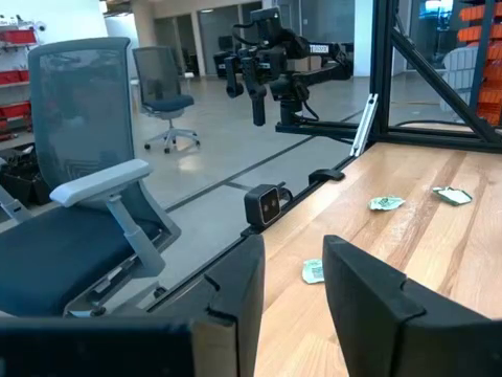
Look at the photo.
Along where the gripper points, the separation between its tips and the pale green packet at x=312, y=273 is 211 millimetres.
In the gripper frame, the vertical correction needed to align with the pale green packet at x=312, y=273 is 155 millimetres down.
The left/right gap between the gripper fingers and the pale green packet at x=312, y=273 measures 45 millimetres right.
